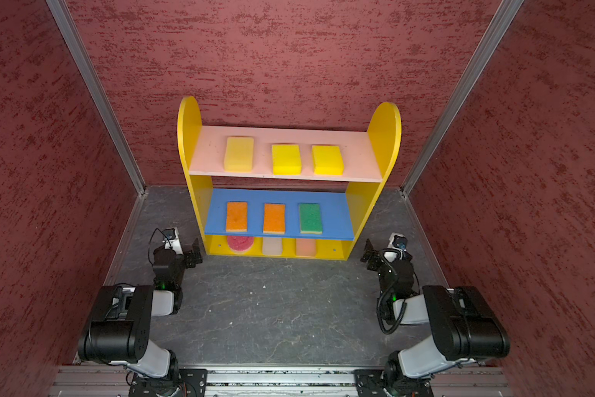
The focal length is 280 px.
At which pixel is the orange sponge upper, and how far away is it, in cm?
(236, 212), 94.2 cm
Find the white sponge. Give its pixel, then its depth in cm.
(273, 247), 100.1 cm
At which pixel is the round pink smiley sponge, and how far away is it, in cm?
(238, 243), 99.7 cm
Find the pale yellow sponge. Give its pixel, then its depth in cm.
(238, 158), 69.9 cm
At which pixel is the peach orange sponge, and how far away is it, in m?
(304, 247), 1.000 m
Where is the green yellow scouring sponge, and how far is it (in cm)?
(310, 214), 93.8 cm
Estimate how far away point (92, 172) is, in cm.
92.2
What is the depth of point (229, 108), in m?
0.978
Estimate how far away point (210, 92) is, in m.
0.933
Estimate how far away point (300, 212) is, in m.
0.943
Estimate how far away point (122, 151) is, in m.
1.101
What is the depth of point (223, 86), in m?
0.914
